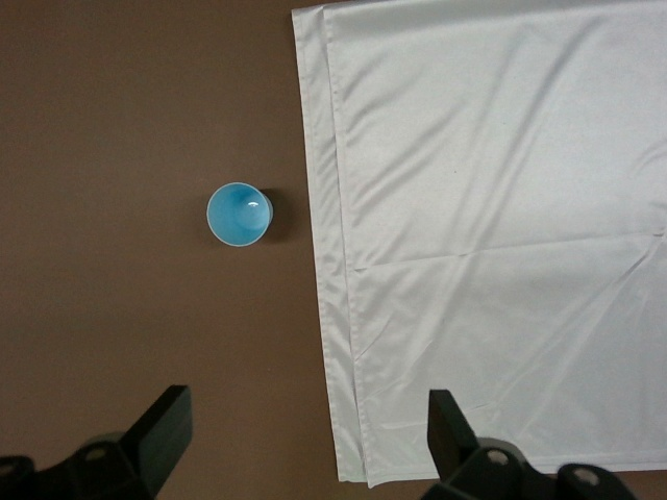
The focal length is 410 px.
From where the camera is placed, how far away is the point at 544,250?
566 millimetres

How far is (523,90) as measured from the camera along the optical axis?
1.750ft

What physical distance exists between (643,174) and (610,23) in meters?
0.203

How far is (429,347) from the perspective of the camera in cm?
59.1

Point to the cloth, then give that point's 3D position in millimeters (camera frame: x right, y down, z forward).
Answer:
(491, 229), at (216, -35, 563)

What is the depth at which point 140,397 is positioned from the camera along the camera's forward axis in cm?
61.2

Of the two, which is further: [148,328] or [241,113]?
[148,328]

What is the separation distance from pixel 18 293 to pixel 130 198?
22.5 cm

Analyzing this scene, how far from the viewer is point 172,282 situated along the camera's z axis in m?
0.584

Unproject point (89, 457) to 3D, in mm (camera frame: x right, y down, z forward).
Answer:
(-63, 52, 102)

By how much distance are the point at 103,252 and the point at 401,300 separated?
43.5 cm

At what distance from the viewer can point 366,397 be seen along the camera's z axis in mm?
605

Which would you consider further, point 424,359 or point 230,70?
point 424,359

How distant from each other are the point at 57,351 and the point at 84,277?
0.411 ft

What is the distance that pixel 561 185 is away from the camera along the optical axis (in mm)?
551

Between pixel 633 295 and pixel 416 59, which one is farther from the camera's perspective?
pixel 633 295

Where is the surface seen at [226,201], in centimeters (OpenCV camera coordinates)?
(-14.4, -6.9, 52.8)

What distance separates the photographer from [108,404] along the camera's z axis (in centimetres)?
61.4
